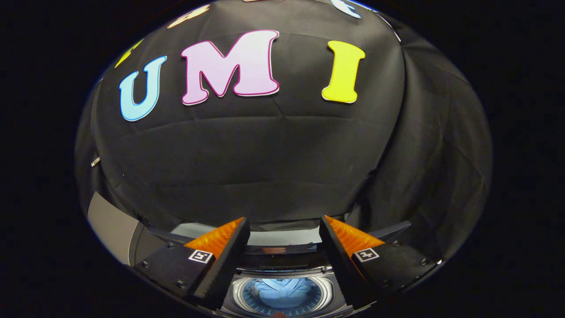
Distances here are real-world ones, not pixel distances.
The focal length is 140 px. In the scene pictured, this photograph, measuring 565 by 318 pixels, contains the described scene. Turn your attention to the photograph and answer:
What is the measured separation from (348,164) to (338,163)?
0.189 ft

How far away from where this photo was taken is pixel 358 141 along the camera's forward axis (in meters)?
0.587

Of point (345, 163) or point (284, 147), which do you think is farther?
point (345, 163)

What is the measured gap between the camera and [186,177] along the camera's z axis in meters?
0.578

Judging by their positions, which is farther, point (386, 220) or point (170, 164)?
point (386, 220)

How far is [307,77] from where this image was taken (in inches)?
15.58

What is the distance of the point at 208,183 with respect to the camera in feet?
2.034

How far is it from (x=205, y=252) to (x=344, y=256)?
3.73 inches

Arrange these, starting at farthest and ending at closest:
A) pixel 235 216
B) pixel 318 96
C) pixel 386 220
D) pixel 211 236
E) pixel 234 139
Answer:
pixel 235 216 → pixel 386 220 → pixel 234 139 → pixel 318 96 → pixel 211 236

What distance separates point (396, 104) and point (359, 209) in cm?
78.1

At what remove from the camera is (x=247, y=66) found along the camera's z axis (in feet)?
1.136

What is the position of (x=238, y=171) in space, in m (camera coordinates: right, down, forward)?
(-0.203, 0.032, 0.602)

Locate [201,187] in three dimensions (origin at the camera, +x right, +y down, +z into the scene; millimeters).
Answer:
(-419, 128, 628)

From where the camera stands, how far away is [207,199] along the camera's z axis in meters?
0.687

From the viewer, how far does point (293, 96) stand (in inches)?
17.24

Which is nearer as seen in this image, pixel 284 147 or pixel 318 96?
pixel 318 96

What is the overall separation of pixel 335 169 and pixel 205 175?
2.007 feet

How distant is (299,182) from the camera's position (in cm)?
69.2

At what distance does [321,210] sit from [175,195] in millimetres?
917

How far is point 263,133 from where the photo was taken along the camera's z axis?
513 millimetres

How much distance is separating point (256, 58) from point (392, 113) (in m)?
0.629

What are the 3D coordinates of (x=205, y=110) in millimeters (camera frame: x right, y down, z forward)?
(-281, -222, 421)

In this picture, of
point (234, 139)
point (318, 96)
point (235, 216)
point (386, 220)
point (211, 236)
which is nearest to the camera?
point (211, 236)
